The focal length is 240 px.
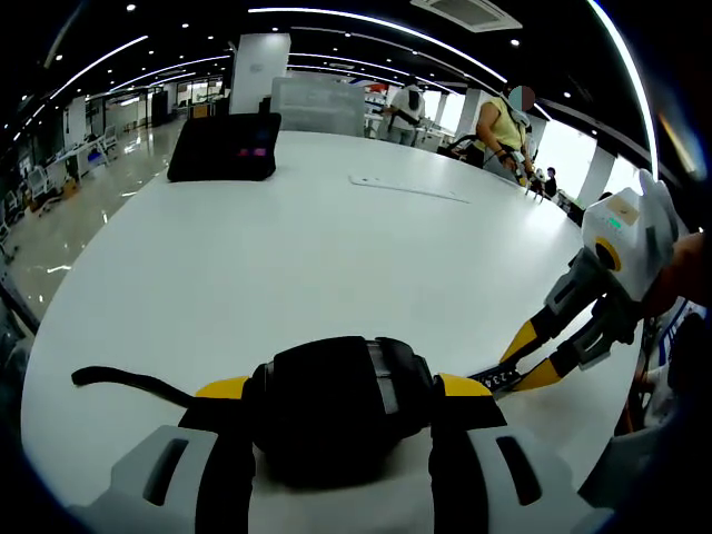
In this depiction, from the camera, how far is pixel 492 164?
3.809 ft

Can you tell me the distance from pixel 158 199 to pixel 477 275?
54.0 centimetres

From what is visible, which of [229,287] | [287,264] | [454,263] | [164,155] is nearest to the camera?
[229,287]

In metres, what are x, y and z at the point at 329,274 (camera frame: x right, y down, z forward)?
(-0.021, 0.003, 0.244)

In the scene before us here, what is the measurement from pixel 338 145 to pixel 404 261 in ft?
2.134

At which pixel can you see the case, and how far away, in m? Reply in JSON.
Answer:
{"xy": [334, 406], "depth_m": 0.071}

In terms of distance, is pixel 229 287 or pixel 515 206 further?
pixel 515 206

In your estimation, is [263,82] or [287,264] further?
[263,82]

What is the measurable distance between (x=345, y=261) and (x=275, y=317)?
105mm

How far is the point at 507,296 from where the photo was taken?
0.269m

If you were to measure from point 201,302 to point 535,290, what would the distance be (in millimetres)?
453

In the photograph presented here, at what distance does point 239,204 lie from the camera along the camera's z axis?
323 millimetres

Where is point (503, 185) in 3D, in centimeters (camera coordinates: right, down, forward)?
(78.2, -43.8, 95.3)

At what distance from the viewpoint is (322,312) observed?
0.205 metres

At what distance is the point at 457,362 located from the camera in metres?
0.185

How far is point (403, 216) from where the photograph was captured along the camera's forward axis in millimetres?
380

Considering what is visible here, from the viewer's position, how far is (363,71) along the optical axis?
4743mm

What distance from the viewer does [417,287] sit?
0.251 m
